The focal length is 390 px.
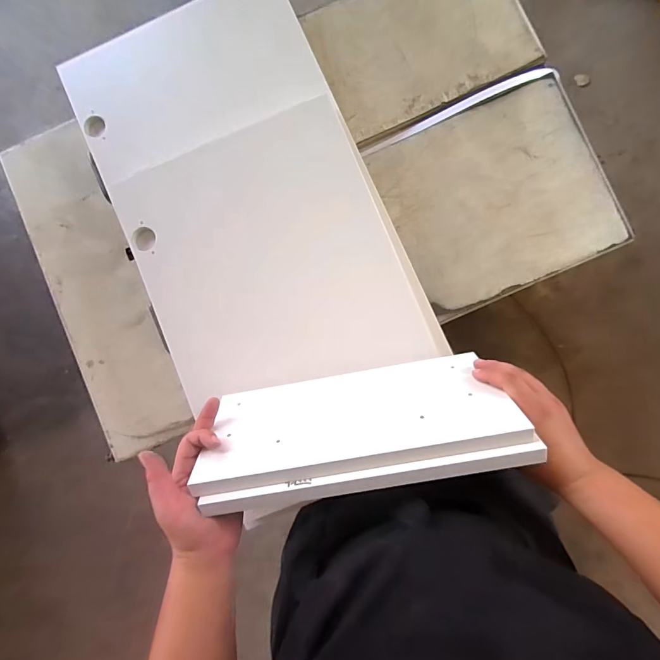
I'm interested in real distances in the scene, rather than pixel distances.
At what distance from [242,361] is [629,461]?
1.268 m

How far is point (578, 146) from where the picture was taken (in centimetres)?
60.7

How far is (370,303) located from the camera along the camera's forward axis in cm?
59.3

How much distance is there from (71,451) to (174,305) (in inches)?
48.20

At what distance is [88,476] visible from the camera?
4.853 feet

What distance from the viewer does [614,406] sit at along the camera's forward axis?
1.218 m

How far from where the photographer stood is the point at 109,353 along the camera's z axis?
639 mm

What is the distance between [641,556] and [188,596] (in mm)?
413

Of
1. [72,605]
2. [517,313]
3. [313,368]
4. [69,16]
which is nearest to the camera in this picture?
[313,368]

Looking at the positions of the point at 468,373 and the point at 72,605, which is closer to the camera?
the point at 468,373

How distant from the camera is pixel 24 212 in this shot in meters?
0.629

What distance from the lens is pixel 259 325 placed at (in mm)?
588

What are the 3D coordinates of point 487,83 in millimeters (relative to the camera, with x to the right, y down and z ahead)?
(249, -391, 620)

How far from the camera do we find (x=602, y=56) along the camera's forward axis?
1.246 metres

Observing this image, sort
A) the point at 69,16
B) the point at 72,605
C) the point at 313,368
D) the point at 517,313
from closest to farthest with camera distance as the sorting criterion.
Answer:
the point at 313,368 → the point at 517,313 → the point at 69,16 → the point at 72,605

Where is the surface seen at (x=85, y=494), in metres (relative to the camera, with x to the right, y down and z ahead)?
(-0.927, 0.623, 1.479)

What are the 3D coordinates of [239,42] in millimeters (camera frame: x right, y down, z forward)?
(-141, -451, 614)

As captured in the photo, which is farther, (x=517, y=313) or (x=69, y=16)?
(x=69, y=16)

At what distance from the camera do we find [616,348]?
1.211 metres

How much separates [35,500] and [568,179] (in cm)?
181.7

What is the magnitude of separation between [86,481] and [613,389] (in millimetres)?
1863

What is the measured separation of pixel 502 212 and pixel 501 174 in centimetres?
6.0
